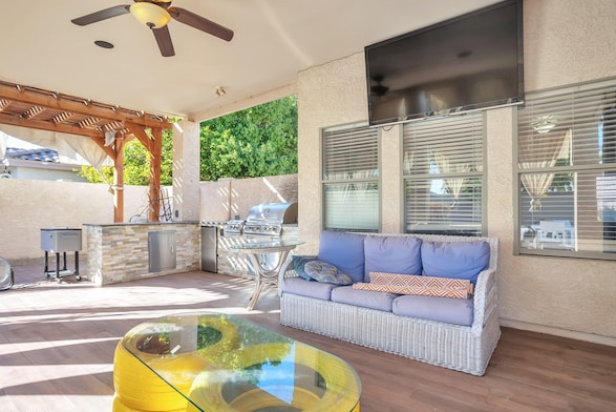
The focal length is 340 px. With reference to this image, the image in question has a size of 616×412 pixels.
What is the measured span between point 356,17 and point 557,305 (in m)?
3.31

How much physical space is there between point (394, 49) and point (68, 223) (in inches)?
324

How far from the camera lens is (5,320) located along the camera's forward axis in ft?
11.8

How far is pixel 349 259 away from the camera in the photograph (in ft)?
11.7

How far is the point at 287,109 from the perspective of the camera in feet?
44.2

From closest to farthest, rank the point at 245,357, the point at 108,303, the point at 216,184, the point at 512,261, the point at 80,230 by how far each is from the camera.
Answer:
the point at 245,357
the point at 512,261
the point at 108,303
the point at 80,230
the point at 216,184

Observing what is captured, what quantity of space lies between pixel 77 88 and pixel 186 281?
11.5 ft

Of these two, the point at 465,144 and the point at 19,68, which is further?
the point at 19,68

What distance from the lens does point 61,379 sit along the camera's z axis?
7.53 feet

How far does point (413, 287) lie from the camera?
9.36ft

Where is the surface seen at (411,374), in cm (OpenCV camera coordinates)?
(73, 118, 234)

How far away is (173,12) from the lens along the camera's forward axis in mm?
2760

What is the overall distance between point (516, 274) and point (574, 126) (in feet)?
4.68

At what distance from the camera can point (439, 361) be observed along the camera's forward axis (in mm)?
2463

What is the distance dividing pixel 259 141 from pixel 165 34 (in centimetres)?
972

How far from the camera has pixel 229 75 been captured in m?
4.94

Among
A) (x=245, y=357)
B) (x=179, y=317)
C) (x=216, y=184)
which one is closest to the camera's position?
(x=245, y=357)

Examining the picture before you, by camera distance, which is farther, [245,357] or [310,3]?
[310,3]

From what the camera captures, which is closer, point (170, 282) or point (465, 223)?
point (465, 223)

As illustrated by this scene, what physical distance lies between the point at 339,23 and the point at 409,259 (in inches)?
98.8

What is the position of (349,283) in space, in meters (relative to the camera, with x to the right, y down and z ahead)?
(0.41, 0.75, 3.29)

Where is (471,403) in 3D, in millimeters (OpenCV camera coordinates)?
(968, 1163, 1975)

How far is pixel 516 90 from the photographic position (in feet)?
10.3
